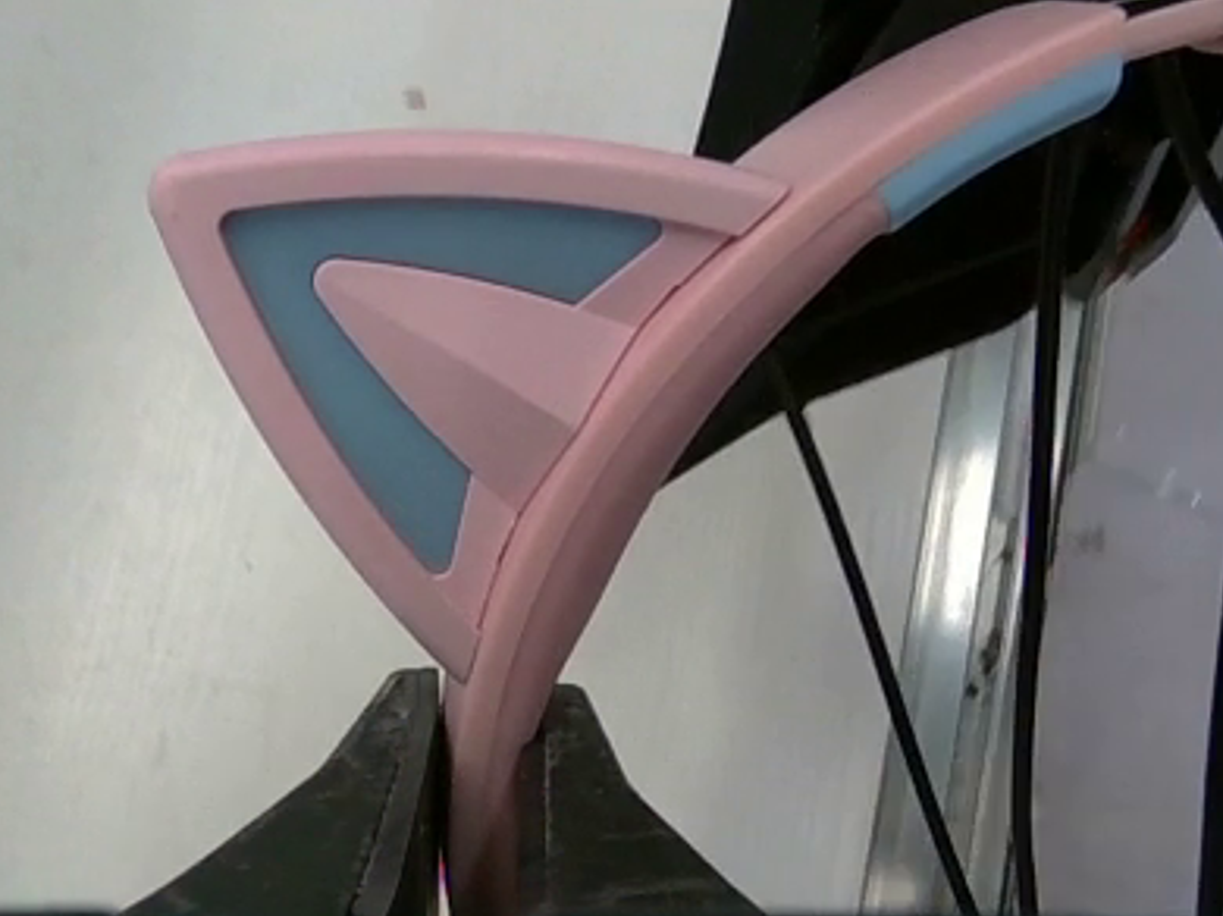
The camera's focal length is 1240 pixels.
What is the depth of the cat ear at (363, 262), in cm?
10.4
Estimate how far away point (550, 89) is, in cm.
40.1
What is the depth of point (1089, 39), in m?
0.099
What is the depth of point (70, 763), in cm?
37.2
